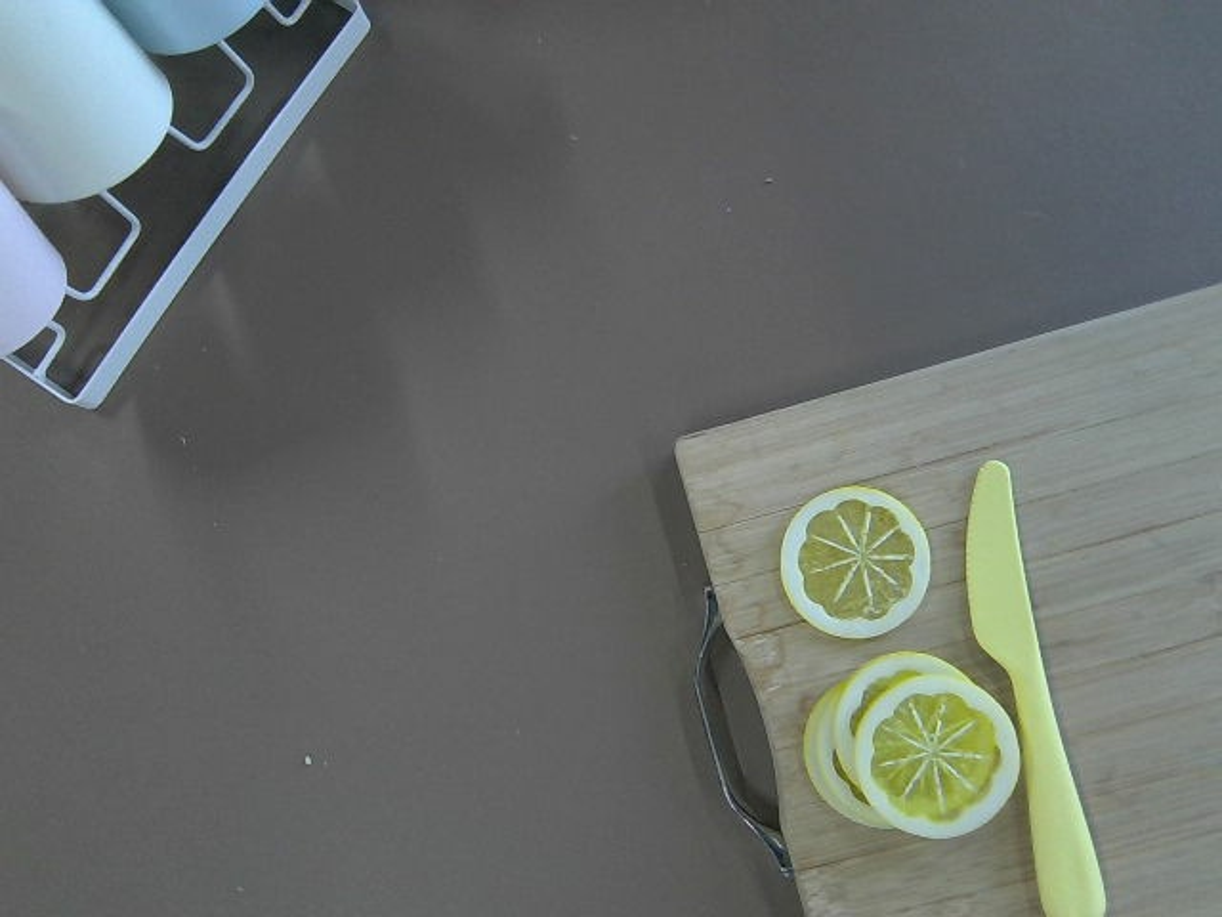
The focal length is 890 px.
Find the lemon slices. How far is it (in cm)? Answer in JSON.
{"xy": [858, 558], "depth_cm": 34.6}
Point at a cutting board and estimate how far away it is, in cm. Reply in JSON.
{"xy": [1127, 409], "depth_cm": 35.0}
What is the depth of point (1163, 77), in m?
0.386
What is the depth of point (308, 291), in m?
0.405
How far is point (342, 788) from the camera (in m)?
0.366
